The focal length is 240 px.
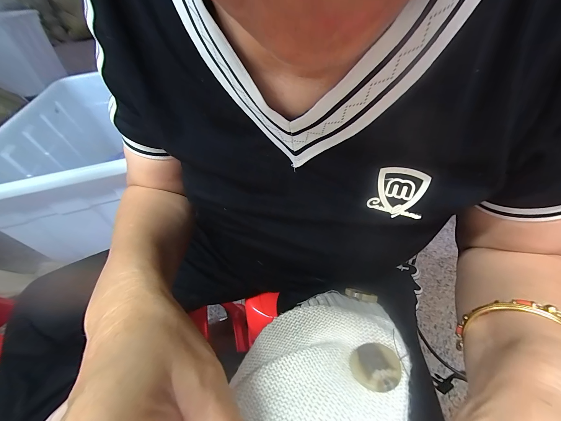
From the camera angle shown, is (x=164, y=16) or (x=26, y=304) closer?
(x=164, y=16)

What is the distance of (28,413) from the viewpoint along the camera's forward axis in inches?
12.03

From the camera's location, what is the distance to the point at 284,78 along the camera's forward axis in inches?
6.29

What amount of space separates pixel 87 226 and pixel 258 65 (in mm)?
953

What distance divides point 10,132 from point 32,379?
936 mm

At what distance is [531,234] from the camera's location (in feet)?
0.65

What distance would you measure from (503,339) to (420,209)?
9.0cm

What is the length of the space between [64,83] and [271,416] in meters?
1.60

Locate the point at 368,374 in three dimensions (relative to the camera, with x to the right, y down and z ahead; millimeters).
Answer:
(49, 92, 132)

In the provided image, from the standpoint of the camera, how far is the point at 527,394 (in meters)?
0.10

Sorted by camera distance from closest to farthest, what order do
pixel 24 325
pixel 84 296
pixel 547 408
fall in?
1. pixel 547 408
2. pixel 24 325
3. pixel 84 296

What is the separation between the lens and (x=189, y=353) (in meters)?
0.11

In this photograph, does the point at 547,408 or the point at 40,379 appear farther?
the point at 40,379

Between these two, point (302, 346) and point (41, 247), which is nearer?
point (302, 346)

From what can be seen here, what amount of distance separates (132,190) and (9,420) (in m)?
0.35

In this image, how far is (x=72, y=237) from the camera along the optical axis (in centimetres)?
85.9

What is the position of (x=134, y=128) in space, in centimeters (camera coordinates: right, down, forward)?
(-13.9, -7.7, 22.4)

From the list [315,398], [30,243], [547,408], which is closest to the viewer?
[547,408]

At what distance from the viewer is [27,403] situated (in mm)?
303

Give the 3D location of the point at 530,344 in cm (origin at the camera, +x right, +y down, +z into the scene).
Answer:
(13.1, 7.0, 12.4)

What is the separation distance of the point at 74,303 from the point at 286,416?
0.41m

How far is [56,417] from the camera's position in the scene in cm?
31.8

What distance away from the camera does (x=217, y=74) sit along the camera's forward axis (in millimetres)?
169
